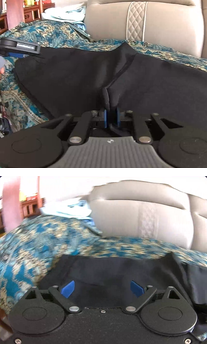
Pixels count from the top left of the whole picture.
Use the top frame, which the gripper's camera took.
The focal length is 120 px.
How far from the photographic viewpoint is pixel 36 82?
0.263 m

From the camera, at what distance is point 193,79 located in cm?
18.4

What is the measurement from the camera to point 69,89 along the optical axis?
0.224 meters

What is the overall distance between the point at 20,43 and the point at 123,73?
21.2 cm

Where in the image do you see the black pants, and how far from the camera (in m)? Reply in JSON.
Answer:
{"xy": [160, 87], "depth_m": 0.190}

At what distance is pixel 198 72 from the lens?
0.192m

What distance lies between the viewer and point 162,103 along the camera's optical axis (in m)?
0.166

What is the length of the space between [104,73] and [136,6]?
0.446 m

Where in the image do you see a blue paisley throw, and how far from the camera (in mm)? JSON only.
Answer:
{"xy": [51, 34], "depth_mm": 514}

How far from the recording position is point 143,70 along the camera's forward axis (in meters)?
0.227

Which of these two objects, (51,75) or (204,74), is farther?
(51,75)

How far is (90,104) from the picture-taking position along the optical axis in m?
0.185

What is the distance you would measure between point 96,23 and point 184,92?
0.595 metres

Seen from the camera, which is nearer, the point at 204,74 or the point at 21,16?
the point at 204,74

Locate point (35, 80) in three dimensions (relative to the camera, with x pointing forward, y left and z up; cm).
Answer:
(27.3, 17.5, 0.7)

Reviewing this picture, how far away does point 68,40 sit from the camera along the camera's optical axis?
56.9 centimetres

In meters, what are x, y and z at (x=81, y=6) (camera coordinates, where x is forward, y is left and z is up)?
(0.792, 0.189, 0.615)

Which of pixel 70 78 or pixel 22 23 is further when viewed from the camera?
pixel 22 23

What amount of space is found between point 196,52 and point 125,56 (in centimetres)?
38.8
